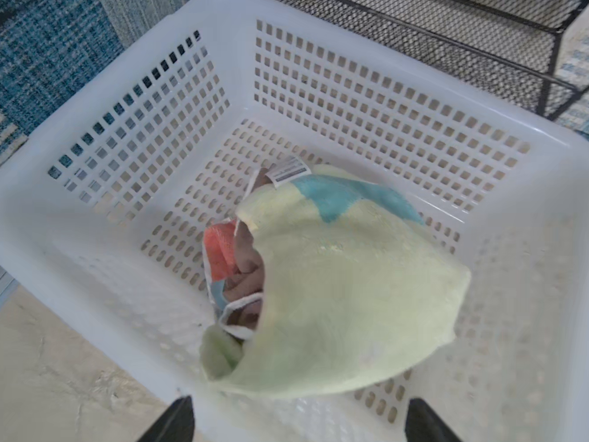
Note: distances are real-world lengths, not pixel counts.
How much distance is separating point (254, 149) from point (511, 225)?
0.24 m

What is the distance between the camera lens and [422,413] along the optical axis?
7.7 cm

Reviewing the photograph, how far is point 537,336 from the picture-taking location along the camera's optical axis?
0.561 feet

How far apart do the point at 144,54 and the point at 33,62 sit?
0.13m

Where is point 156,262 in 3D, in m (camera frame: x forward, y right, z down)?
(0.269, -0.122, 0.034)

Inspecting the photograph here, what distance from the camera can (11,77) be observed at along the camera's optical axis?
266 mm

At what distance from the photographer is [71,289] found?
0.17m

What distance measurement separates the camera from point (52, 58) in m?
0.29

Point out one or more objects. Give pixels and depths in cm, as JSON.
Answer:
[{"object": "crumpled towels", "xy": [342, 289], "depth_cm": 14.8}, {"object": "white basket", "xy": [75, 177], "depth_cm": 22.2}]

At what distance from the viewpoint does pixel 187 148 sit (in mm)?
298

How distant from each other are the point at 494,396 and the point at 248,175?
9.90 inches

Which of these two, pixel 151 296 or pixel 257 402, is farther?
pixel 151 296

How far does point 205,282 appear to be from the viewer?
10.43 inches

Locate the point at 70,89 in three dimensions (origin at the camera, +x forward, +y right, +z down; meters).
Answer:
(0.318, -0.236, -0.130)

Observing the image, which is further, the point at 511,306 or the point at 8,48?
the point at 8,48

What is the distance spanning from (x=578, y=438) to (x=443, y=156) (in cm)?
19.0

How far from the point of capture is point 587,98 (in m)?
0.33
